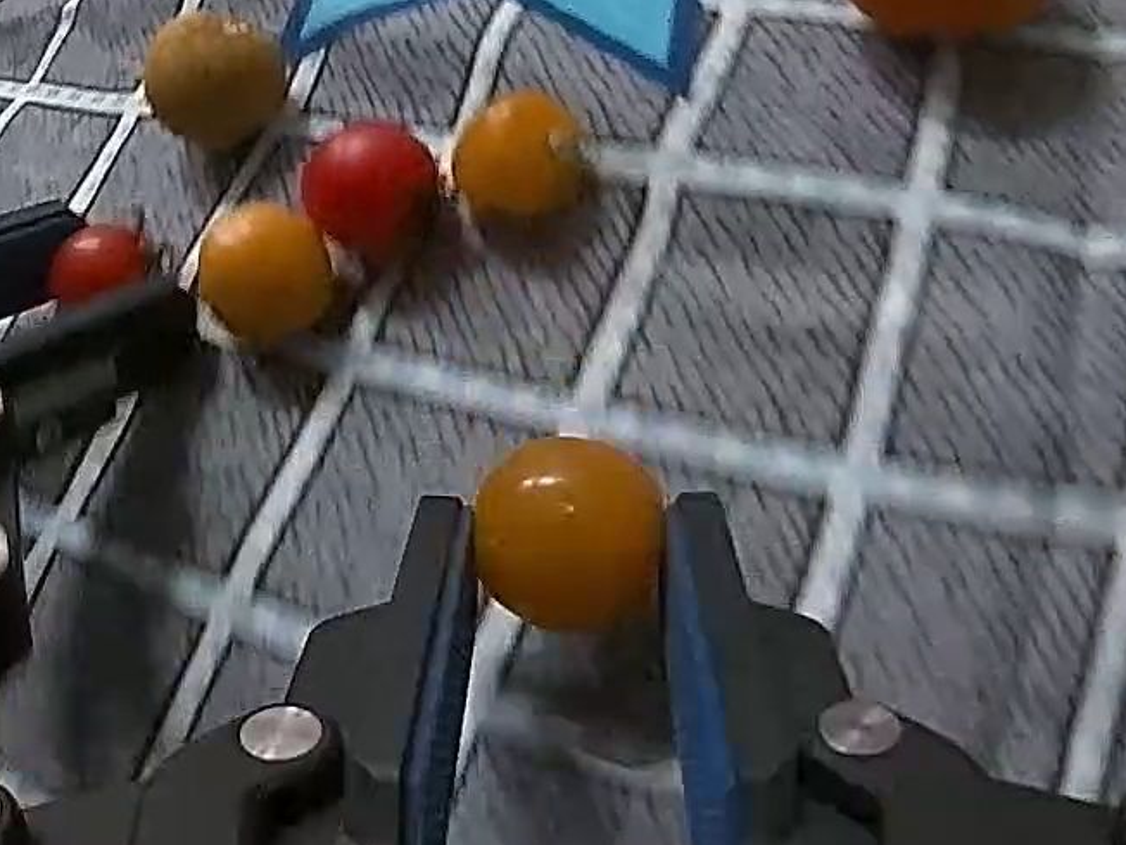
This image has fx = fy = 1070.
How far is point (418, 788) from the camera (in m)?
0.074
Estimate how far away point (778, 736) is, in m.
0.077
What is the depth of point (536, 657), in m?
0.130
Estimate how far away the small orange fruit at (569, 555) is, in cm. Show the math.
True size ≈ 2.1 cm
Edges: (569, 438), (569, 629)
Size in the image = 629 - 438 = 191 px
Distance = focal length × true size / size in the image = 1070 × 2.1 / 191 = 11.8 cm
